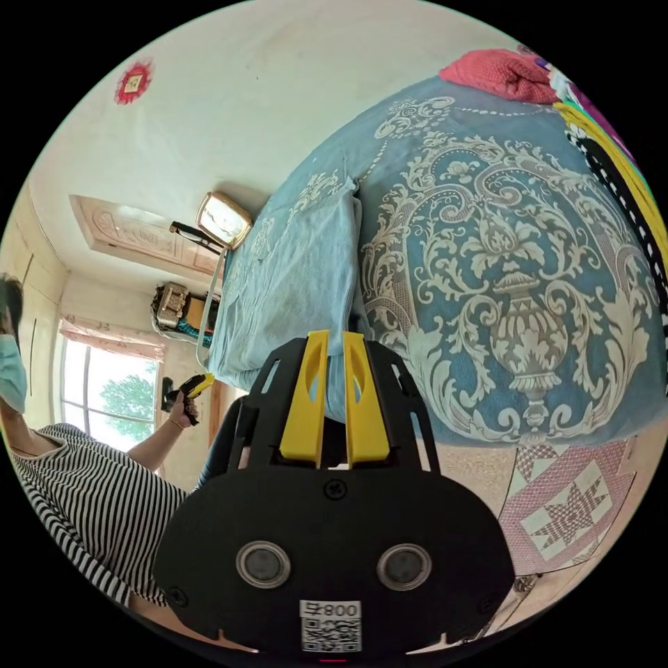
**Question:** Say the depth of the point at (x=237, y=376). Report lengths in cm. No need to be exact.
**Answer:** 62 centimeters

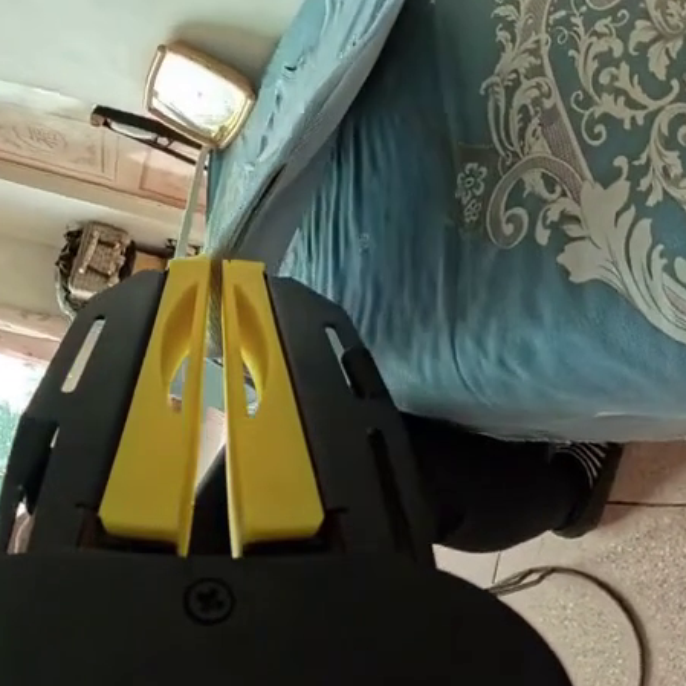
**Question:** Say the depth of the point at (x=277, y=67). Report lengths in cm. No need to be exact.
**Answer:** 115 centimeters

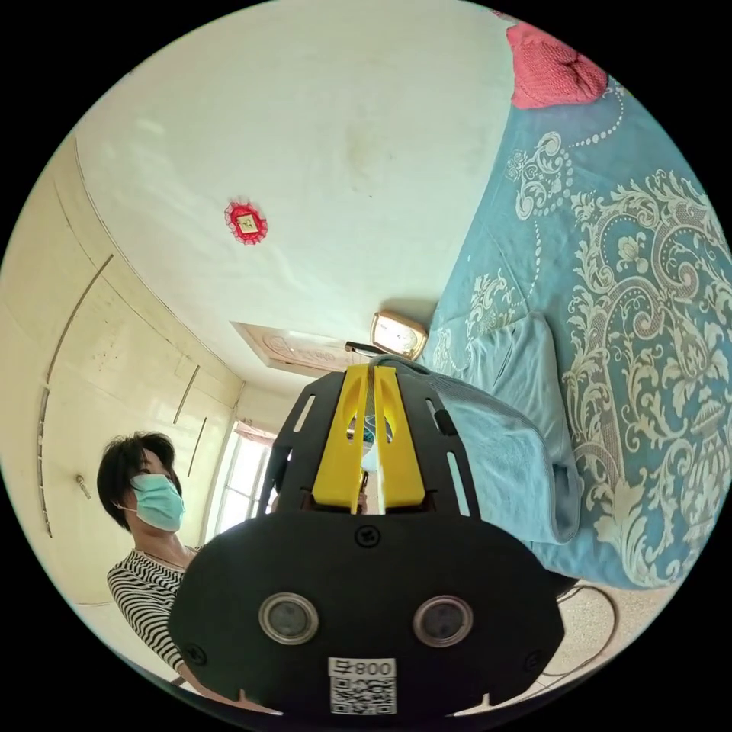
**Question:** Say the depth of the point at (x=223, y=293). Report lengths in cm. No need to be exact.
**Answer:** 161 centimeters

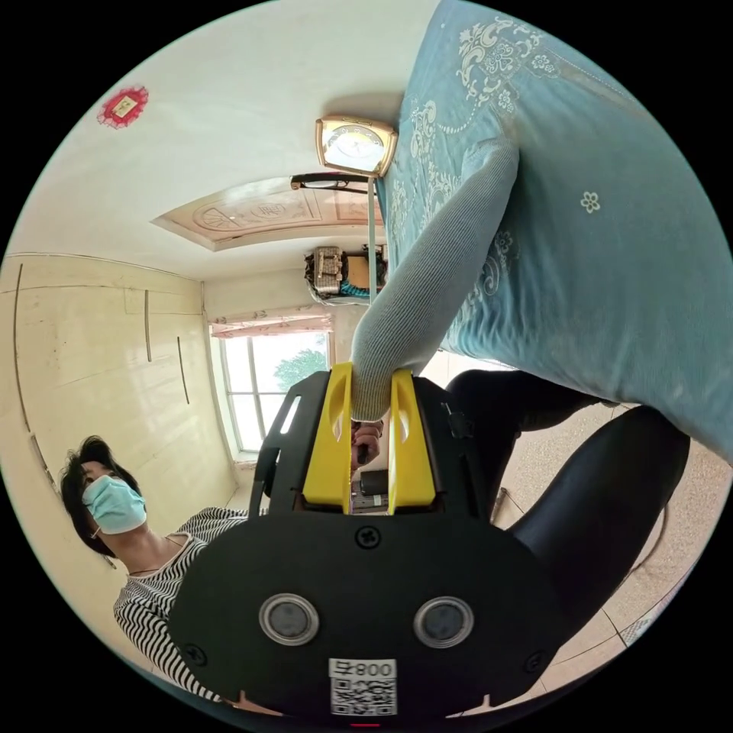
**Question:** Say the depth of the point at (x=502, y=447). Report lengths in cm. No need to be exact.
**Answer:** 37 centimeters

